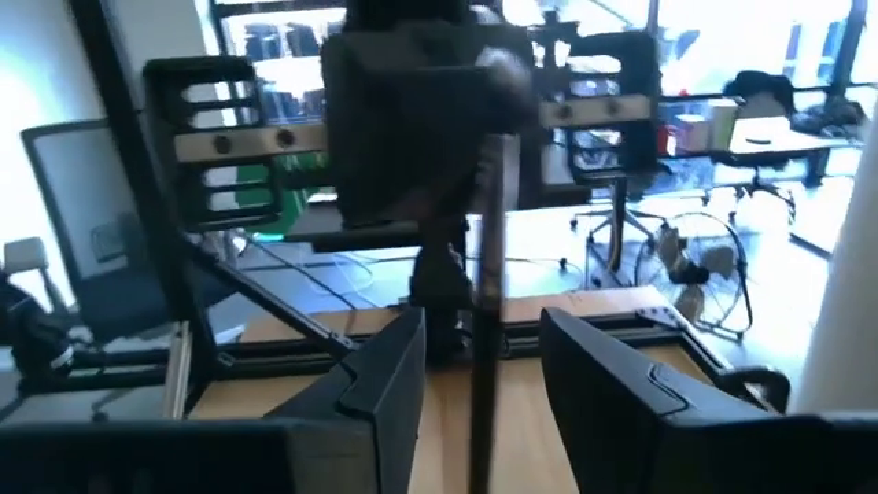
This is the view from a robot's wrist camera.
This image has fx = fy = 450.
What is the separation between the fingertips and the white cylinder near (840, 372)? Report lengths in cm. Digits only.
19.1
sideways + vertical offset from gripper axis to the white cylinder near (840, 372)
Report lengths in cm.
right 16.5, down 6.5
